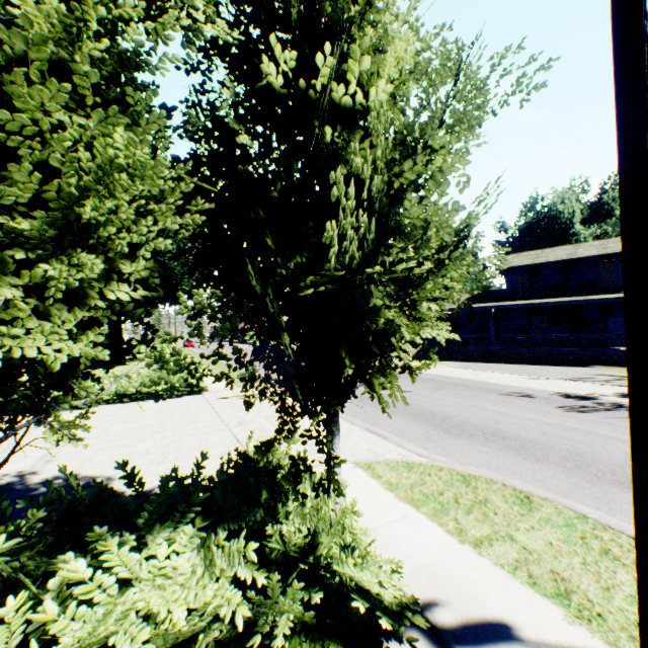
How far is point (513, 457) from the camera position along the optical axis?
6746 millimetres

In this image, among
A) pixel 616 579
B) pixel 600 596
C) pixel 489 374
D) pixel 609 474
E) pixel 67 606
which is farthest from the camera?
pixel 489 374

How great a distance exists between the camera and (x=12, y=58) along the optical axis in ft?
6.38

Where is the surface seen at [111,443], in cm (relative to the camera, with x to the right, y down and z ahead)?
(-545, 308, 832)

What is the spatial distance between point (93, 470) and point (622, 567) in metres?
8.63

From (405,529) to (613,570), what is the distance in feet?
7.16

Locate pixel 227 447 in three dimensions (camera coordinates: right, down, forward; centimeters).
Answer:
(-235, 299, 787)

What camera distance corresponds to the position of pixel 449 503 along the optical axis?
488 centimetres

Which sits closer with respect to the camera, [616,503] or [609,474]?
[616,503]

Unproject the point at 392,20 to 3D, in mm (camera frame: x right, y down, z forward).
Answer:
(761, -3374, 3605)

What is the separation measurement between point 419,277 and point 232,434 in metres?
7.79

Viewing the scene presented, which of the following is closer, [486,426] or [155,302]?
[155,302]

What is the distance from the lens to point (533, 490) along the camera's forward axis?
5.20 m

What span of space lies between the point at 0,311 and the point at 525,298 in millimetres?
32900

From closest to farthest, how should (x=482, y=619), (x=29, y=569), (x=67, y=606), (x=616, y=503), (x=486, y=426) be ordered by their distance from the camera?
(x=67, y=606)
(x=29, y=569)
(x=482, y=619)
(x=616, y=503)
(x=486, y=426)

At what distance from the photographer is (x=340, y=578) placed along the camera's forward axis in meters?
2.96

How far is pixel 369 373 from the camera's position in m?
2.96

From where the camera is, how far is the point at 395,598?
274cm

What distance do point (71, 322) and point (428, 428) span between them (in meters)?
8.58

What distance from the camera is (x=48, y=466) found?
275 inches

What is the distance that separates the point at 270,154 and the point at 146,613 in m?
3.79

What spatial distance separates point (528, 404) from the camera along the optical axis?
11.2 metres

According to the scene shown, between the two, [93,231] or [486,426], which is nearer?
[93,231]
